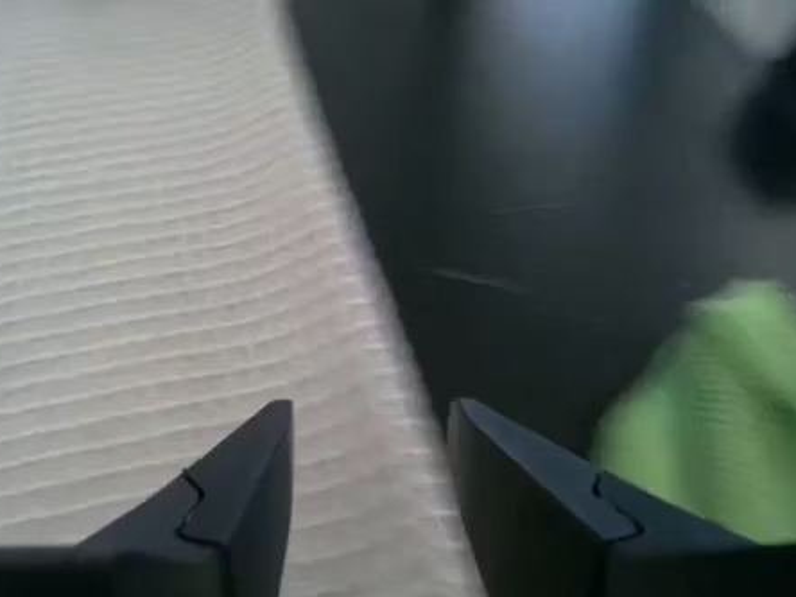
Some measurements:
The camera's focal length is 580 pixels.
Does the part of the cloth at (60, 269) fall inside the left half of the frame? yes
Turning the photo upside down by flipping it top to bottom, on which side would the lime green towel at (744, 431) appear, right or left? right
